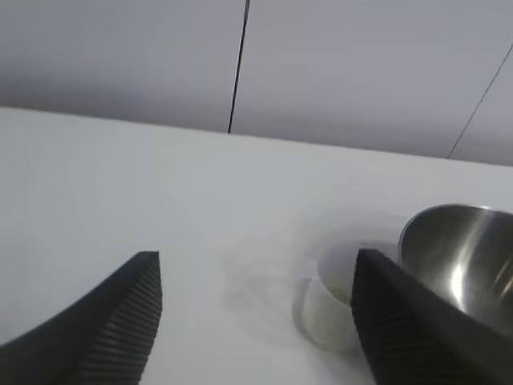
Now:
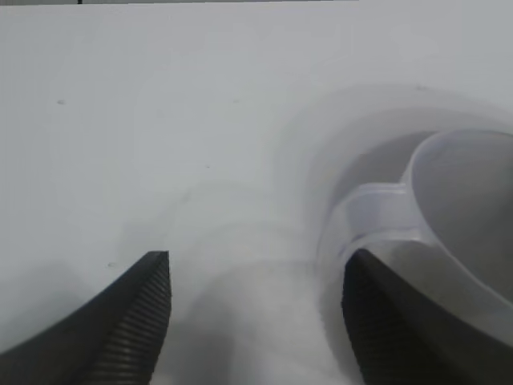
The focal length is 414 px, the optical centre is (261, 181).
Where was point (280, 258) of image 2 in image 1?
[276, 282]
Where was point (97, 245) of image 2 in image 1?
[202, 255]
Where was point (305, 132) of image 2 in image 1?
[314, 228]
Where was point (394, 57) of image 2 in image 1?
[391, 196]
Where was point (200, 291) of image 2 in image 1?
[237, 285]
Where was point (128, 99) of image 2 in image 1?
[231, 191]
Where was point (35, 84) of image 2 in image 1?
[192, 176]
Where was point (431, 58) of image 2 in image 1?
[416, 202]
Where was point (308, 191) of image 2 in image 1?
[302, 257]
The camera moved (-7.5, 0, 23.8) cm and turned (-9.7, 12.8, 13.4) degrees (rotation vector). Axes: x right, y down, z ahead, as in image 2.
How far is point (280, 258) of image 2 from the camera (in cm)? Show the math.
In image 1: (276, 282)
Lens distortion: small
Corrected for the turn = (276, 282) rotated by (9.7, -12.8, -13.4) degrees = (199, 216)
Disparity in x = 199 - 280 = -81 px
Pixels from centre = 199 - 261 = -62 px
Depth = (focal length · move right - pixels from centre · move ahead) / disparity = (414 · (-7.5) - (-62) · 23.8) / (-81) = (-3105 - (-1475.6)) / (-81) = -1629.4 / (-81) = 20.1 cm
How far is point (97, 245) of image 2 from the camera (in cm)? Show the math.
In image 1: (202, 255)
Lens distortion: small
Corrected for the turn = (202, 255) rotated by (9.7, -12.8, -13.4) degrees = (117, 210)
Disparity in y = 210 - 245 = -35 px
Pixels from centre = 210 - 181 = 29 px
Depth = (focal length · move down - pixels from centre · move ahead) / disparity = (414 · 0 - 29 · 23.8) / (-35) = (0 - 690.2) / (-35) = -690.2 / (-35) = 19.7 cm
